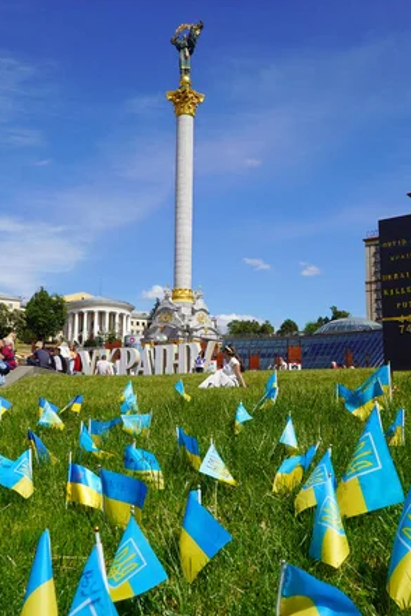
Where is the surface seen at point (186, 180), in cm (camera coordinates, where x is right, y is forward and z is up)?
(-174, 5942, 1176)

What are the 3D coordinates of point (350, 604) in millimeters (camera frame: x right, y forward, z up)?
(414, 1857, -848)

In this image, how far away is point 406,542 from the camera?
7.93ft

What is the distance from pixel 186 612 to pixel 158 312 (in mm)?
55790

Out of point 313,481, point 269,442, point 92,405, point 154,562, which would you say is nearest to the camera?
point 154,562

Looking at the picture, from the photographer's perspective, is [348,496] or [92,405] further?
[92,405]

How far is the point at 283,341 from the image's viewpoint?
2155 inches

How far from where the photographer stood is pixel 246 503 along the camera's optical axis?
3.75 meters

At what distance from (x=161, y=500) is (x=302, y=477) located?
91 centimetres

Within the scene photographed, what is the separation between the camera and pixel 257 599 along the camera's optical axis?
98.8 inches

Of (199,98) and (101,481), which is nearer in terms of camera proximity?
(101,481)

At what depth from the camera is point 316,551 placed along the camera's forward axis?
271cm

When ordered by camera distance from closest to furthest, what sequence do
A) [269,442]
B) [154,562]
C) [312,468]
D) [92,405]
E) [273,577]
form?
[154,562], [273,577], [312,468], [269,442], [92,405]

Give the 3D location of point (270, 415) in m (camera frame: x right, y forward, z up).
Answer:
(0.67, 6.68, -1.11)

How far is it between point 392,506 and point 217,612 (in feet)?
4.48

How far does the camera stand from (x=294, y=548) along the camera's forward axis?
9.82 feet

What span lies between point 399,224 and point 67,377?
32.4 ft

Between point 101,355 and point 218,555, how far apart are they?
30.1m

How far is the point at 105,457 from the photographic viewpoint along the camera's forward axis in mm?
5023

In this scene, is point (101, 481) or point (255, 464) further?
point (255, 464)

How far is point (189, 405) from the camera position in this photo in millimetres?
7920

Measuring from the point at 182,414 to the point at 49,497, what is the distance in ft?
10.3

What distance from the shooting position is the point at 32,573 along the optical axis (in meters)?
1.91
